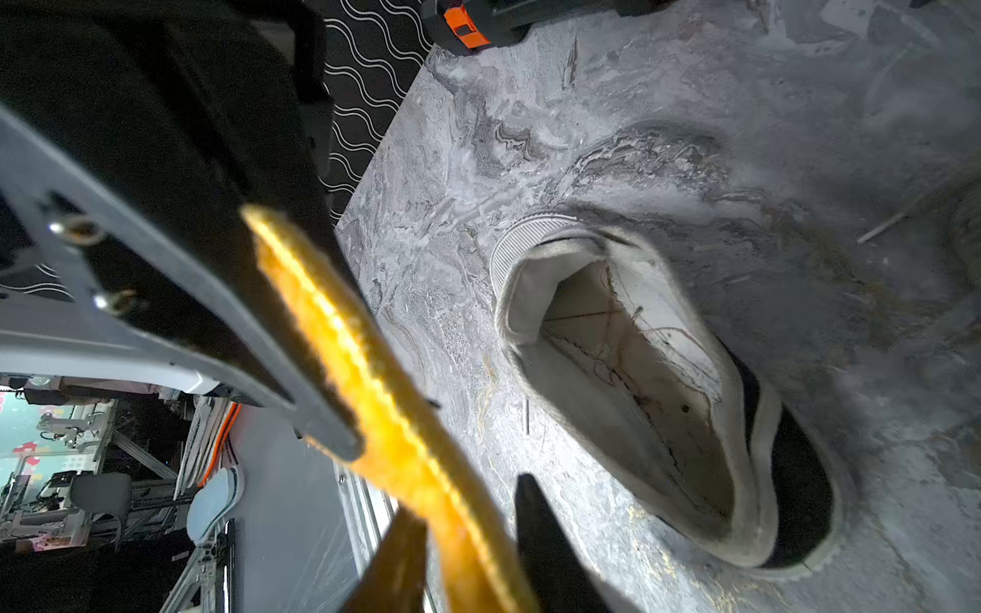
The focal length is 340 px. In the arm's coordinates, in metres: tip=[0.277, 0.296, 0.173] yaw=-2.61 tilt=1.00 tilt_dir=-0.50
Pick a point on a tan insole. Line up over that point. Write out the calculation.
Tan insole: pixel (666, 392)
Where the gripper would land: (641, 461)
Gap right in the image ≈ 0.023 m
Gap up in the image ≈ 0.037 m
Image right, in the arm's axes = (cos(yaw), sin(yaw)) = (cos(-2.61), sin(-2.61)) = (-0.862, -0.507)
Image up, in the arm's axes = (-sin(yaw), cos(yaw)) = (0.507, -0.862)
Move = gap right * image right + gap up * image up = 0.023 * (-0.862, -0.507) + 0.037 * (0.507, -0.862) = (-0.001, -0.044) m
New position = tip + move = (0.277, 0.296) + (-0.001, -0.044) = (0.276, 0.252) m
Length of the move = sqrt((-0.001)^2 + (-0.044)^2) = 0.044 m
Already lined up (within 0.02 m)? 0.044 >= 0.02, so no
